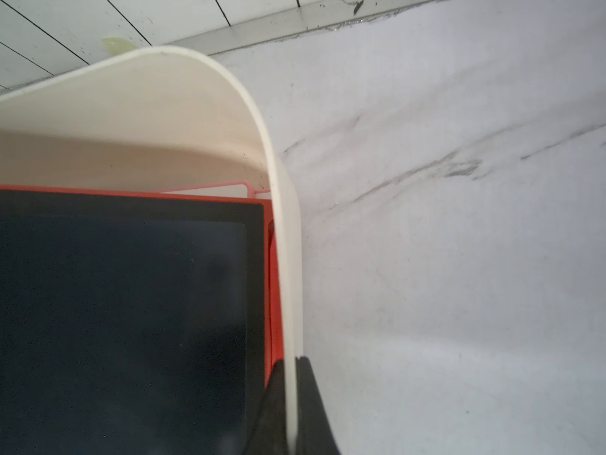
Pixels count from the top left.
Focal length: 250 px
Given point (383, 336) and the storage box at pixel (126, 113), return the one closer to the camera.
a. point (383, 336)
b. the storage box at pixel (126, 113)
b
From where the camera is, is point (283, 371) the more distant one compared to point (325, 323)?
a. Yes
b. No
b
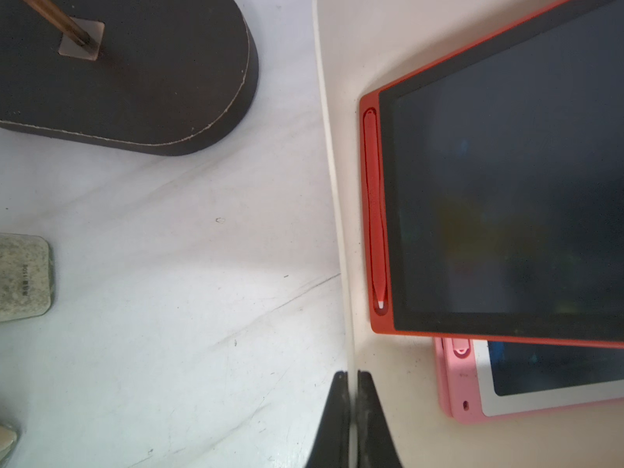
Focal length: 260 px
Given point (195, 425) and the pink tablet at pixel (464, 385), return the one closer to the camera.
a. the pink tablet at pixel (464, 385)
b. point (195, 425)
a
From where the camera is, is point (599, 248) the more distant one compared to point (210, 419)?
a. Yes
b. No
b
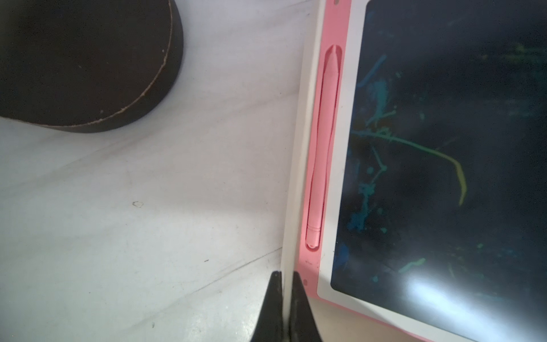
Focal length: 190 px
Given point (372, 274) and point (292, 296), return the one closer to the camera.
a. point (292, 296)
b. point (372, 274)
a
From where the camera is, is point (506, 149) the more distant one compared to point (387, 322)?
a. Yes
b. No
b
